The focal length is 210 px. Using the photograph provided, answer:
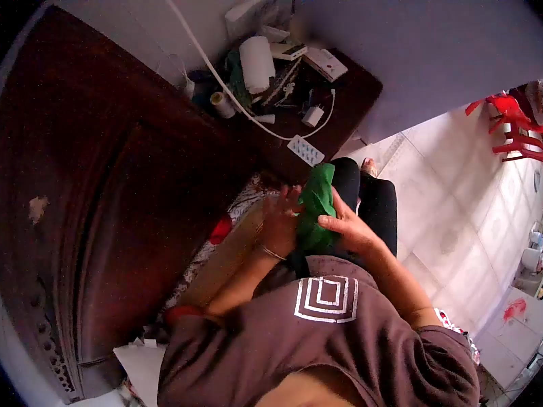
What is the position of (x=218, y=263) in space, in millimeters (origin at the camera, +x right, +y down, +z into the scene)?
(-167, 183, 615)

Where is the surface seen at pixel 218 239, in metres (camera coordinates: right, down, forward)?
(-0.157, 0.104, 0.601)

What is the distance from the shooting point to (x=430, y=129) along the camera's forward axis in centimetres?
101.0

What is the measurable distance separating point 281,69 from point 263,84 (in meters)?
0.072

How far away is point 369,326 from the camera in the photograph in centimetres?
21.1

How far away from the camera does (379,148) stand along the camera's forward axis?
1.058m

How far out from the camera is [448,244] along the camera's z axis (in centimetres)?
110.3

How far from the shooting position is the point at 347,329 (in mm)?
215

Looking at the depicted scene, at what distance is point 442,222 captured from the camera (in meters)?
1.098

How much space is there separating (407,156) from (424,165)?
0.499 ft

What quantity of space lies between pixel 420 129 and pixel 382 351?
4.444 feet

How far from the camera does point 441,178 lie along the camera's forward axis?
1.059m

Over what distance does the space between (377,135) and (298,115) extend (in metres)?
0.754

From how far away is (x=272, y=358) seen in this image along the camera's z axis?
189 millimetres

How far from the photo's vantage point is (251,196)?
589 mm

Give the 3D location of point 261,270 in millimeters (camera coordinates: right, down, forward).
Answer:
(-18, 121, 366)

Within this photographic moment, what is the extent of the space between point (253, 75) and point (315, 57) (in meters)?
0.235
